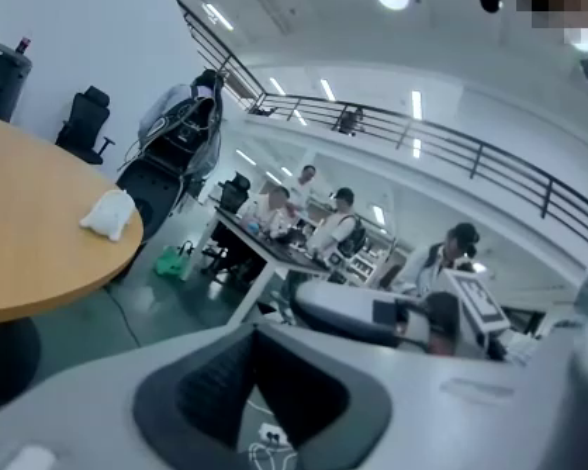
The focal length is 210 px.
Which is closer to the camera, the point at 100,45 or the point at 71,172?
the point at 71,172

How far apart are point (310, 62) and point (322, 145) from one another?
7.833ft

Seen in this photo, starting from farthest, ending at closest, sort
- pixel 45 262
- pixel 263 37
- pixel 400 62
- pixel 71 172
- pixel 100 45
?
1. pixel 263 37
2. pixel 400 62
3. pixel 100 45
4. pixel 71 172
5. pixel 45 262

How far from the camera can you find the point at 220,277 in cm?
186.3

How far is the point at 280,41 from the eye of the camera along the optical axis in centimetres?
400.3

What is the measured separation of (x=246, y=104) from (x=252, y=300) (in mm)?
4579

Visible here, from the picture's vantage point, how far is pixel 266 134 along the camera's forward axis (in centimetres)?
371.5

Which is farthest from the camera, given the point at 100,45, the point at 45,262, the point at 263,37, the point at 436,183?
the point at 263,37

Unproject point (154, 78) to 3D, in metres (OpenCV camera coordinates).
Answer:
(-1.432, -1.737, 1.625)

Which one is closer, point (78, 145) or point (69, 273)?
point (69, 273)

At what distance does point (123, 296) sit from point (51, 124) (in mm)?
1924

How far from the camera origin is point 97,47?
1006mm

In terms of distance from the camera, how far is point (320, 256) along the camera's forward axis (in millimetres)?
1939

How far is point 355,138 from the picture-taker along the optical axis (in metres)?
2.866

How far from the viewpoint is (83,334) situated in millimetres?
553

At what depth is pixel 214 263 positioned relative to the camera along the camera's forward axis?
1770 mm

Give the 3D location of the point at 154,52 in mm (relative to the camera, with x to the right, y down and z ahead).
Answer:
(-1367, -1964, 1466)

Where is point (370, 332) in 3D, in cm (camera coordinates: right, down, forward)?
(5.1, 6.2, 13.3)

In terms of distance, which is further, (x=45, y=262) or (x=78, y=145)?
(x=78, y=145)

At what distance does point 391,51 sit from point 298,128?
7.905 ft

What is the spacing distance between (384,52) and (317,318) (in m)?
4.881

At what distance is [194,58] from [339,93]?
4.054 m

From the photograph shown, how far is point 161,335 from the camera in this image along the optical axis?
86.7cm
